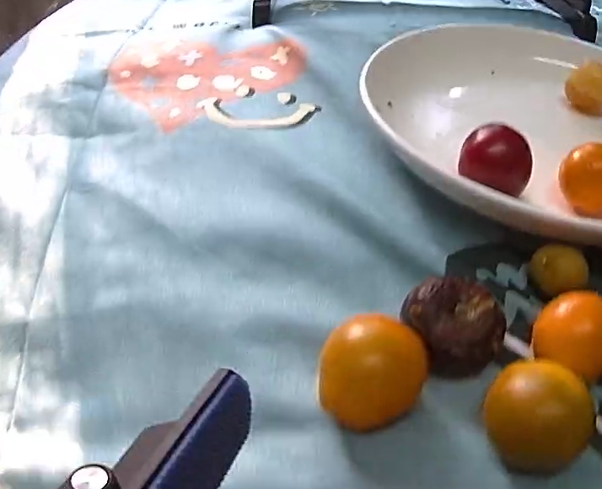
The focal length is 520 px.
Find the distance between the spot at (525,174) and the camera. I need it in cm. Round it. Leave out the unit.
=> 24
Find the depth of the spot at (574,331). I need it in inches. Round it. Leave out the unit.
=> 7
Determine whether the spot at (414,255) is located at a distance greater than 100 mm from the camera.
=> yes
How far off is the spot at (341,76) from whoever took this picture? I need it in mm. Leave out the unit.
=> 370
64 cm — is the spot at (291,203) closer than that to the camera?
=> yes
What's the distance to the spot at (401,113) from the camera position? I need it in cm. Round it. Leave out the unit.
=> 32
